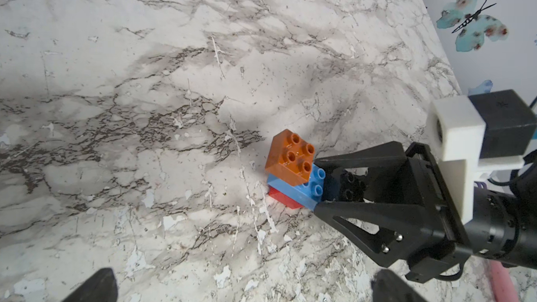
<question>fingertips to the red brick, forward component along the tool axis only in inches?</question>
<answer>Roughly 5.3 inches</answer>
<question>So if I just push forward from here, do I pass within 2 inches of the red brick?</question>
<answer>No</answer>
